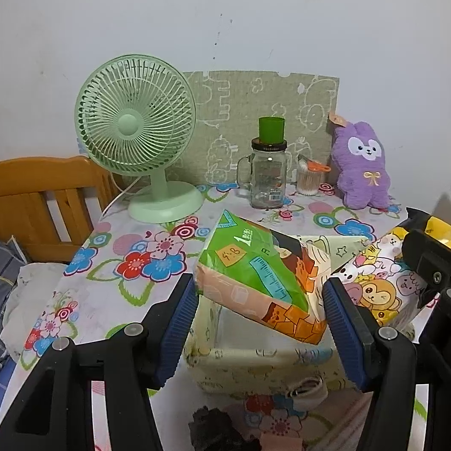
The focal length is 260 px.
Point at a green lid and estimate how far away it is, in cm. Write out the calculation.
Pixel: (271, 126)
Edges: (271, 116), (271, 144)
Size in the image = 144 - 116 = 28 px
Physical size ~ 5.3 cm
Depth = focal length * physical size / size in the image = 260 * 5.3 / 28 = 49.2 cm
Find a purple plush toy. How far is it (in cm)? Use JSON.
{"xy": [363, 182], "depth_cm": 54.3}
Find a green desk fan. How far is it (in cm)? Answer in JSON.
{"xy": [134, 111], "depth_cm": 34.6}
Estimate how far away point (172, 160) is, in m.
0.44
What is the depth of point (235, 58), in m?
0.52
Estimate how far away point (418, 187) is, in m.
0.73
